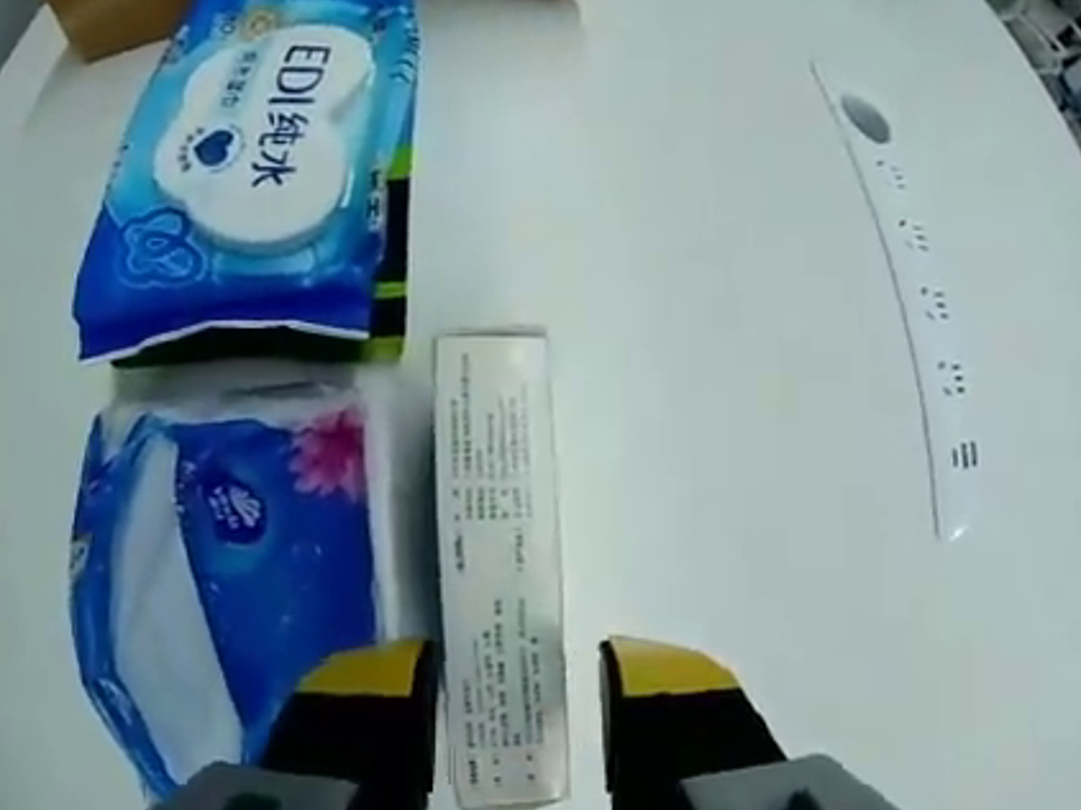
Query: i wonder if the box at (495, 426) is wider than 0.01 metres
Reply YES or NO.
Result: YES
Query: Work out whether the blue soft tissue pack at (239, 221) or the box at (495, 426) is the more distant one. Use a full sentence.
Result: Between the blue soft tissue pack at (239, 221) and the box at (495, 426), the object deeper in the scene is the blue soft tissue pack.
